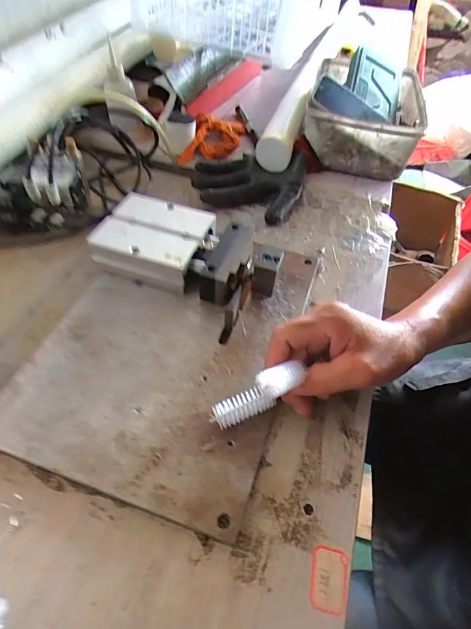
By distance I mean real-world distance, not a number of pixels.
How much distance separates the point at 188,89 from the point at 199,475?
600 millimetres

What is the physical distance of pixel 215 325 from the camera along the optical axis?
0.375 m

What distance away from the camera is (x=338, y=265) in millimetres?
468

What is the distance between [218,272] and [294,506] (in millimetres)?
214

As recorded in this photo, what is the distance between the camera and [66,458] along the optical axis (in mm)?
285

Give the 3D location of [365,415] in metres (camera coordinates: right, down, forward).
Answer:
(0.118, 0.091, 0.335)

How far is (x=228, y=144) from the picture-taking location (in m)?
0.578

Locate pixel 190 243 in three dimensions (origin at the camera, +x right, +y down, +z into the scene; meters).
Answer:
(-0.048, -0.076, 0.401)

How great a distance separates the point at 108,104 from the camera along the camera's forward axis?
464mm

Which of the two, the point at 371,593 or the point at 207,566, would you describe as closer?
the point at 207,566

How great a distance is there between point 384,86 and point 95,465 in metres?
0.707

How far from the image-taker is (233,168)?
0.544 metres

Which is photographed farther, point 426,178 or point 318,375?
point 426,178

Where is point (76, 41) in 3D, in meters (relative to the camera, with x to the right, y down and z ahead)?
(-0.241, -0.414, 0.562)

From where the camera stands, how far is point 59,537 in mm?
262

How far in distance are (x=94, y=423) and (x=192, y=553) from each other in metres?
0.124

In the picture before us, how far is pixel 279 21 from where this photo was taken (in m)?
0.526

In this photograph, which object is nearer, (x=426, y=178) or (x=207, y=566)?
(x=207, y=566)

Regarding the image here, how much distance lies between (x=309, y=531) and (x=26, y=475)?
21.9 cm

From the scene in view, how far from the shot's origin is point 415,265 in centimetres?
101.4

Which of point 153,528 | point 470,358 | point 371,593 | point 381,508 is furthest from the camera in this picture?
point 470,358

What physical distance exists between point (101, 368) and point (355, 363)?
0.720 feet

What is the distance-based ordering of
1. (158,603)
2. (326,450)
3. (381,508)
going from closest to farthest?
(158,603), (326,450), (381,508)
